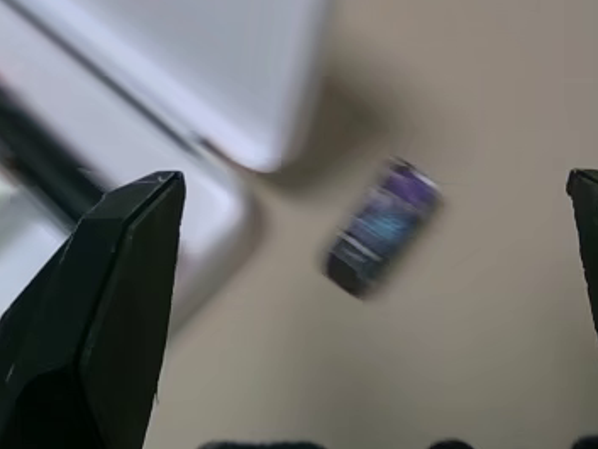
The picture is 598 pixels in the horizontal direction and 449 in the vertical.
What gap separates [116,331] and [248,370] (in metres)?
0.12

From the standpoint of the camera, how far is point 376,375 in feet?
0.66

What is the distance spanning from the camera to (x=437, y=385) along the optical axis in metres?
0.20

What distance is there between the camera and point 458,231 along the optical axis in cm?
21.7

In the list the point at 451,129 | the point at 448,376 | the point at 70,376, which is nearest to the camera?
the point at 70,376

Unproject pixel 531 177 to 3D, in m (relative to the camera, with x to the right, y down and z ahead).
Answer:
(0.079, -0.016, 0.224)

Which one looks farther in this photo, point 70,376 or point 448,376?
point 448,376

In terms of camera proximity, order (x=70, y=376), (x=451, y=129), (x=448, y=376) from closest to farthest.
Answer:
(x=70, y=376) → (x=448, y=376) → (x=451, y=129)

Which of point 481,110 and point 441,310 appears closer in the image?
point 441,310

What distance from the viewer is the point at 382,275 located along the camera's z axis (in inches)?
7.93

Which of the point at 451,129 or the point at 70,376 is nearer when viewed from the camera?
the point at 70,376

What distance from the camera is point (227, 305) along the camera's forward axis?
0.689ft

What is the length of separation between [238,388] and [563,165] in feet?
0.43

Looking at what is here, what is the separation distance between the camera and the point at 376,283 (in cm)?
21.1

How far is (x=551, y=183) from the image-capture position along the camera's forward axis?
0.22m

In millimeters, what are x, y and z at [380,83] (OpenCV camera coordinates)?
(30, -52, 241)

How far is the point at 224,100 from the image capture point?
21.2 centimetres

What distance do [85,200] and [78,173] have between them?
0.01m

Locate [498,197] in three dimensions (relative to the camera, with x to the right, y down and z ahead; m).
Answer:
(0.067, -0.009, 0.221)

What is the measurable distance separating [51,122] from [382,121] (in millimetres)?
115

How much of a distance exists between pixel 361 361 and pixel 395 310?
0.02 metres

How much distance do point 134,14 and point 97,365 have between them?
0.551ft

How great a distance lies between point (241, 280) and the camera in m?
0.21
